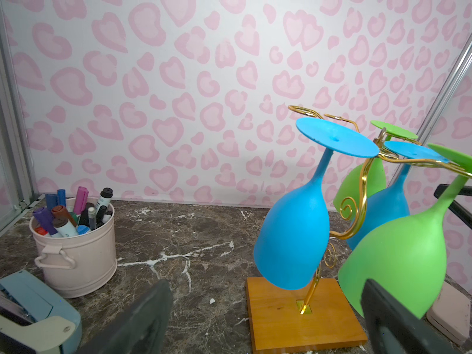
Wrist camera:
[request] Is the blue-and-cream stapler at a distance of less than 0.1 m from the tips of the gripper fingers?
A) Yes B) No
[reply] B
